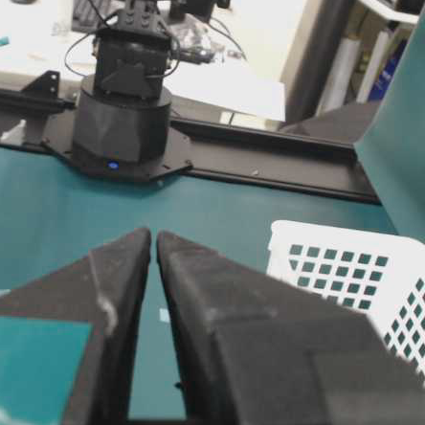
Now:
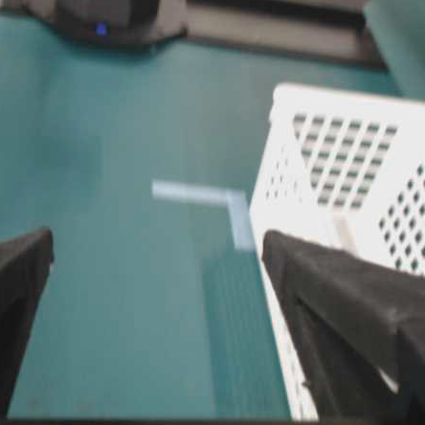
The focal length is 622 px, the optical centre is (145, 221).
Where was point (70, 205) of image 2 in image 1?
hidden
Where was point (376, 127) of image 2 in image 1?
[368, 258]
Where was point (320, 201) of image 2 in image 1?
hidden
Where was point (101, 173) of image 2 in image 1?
hidden
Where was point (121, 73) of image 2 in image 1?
[130, 204]
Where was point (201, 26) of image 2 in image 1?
[204, 162]
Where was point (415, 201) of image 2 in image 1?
[409, 330]
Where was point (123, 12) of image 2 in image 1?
[134, 150]
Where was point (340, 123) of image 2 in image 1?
[334, 253]
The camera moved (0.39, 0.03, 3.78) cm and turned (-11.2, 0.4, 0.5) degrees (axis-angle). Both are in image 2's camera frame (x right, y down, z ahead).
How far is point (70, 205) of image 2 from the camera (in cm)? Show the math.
Same point in image 1: hidden, so can't triangulate
Depth by eye ≈ 52.3 cm
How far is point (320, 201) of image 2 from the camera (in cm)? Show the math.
Same point in image 1: hidden, so can't triangulate
Depth by eye ≈ 55.7 cm
